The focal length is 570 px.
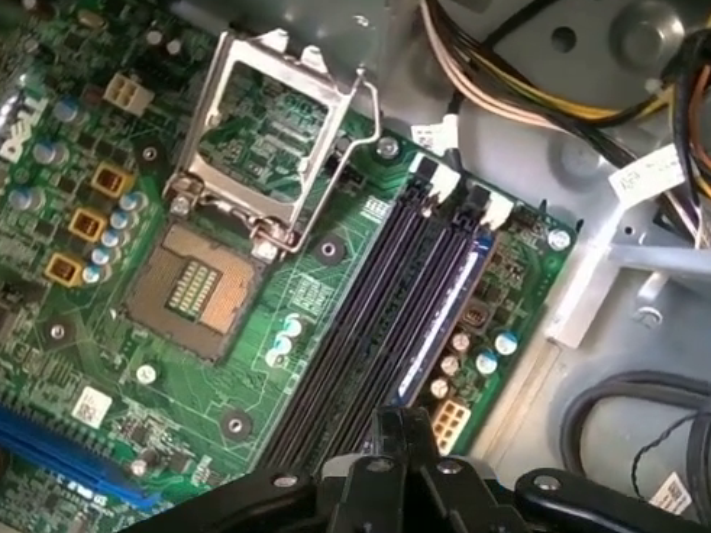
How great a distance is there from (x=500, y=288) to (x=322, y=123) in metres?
0.09

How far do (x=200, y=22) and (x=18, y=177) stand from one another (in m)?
0.09

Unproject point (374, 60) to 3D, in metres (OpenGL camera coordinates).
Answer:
(0.006, 0.062, -0.170)

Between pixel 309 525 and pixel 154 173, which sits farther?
pixel 154 173

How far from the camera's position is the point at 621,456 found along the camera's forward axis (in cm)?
23.3

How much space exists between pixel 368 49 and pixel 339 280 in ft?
0.28

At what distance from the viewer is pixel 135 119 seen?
0.21 m

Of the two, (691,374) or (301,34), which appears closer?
(301,34)

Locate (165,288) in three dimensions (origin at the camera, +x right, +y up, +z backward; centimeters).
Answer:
(-7.0, -0.8, -21.3)

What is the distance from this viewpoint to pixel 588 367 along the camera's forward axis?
9.13 inches

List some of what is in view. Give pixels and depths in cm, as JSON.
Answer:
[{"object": "processor socket", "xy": [194, 287], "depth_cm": 21.4}, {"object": "ram", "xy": [462, 274], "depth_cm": 19.1}]

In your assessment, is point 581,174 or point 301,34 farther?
point 581,174

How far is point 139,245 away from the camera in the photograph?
21.3 centimetres

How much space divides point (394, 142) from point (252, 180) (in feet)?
0.18

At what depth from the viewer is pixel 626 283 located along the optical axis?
9.00 inches

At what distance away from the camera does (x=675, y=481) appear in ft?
0.75

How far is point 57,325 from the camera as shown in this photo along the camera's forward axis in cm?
21.5

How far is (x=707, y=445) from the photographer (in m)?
0.20
